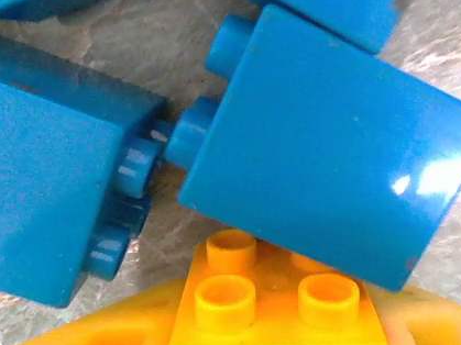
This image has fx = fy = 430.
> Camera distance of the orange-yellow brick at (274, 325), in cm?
6
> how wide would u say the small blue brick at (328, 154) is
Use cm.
4
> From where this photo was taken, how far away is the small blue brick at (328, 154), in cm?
6
